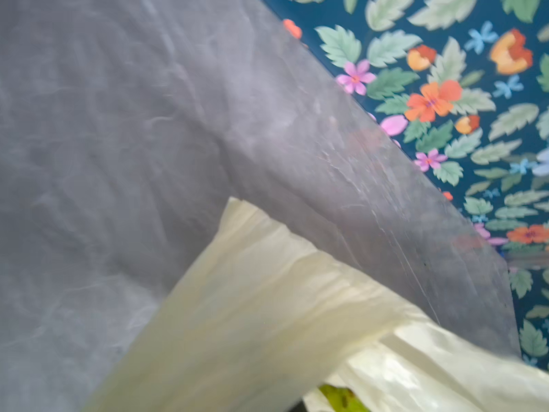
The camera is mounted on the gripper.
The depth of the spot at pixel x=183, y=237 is 19.5 centimetres.
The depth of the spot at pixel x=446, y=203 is 55.6 centimetres.
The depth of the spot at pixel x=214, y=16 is 27.6 centimetres.
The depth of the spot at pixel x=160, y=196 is 19.3 centimetres.
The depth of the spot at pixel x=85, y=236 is 16.0 centimetres.
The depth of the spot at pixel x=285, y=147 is 28.9 centimetres.
